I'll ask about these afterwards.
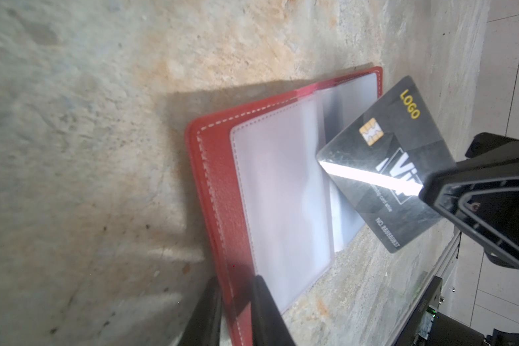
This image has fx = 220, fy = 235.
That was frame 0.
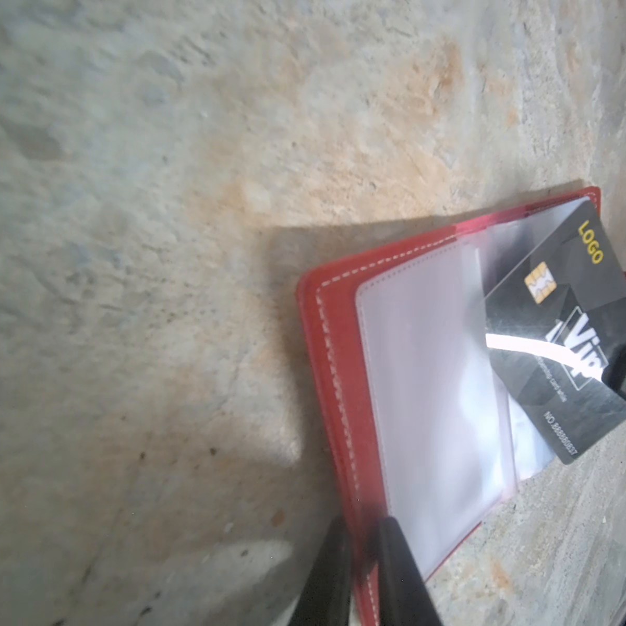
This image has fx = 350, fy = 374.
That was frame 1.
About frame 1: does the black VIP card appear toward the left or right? right
